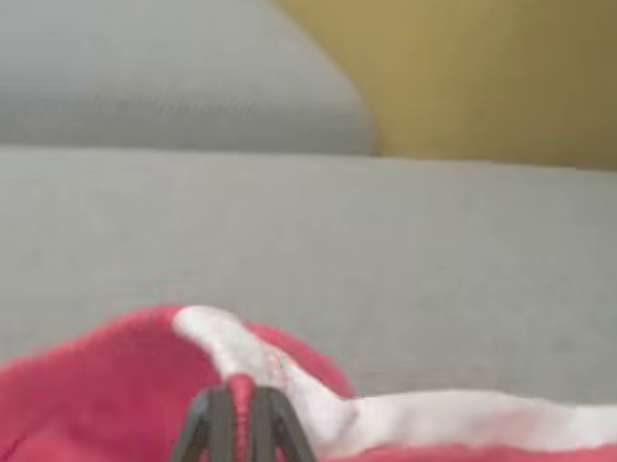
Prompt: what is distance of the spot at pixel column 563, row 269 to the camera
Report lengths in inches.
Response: 13.7 inches

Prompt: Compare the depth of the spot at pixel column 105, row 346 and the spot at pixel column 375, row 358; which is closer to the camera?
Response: the spot at pixel column 105, row 346

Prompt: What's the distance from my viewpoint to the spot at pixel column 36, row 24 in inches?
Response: 19.3 inches

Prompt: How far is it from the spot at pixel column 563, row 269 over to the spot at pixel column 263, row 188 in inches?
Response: 6.3 inches

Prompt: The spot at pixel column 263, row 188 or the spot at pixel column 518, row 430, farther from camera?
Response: the spot at pixel column 263, row 188

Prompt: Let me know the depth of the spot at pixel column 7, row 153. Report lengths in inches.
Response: 12.0 inches

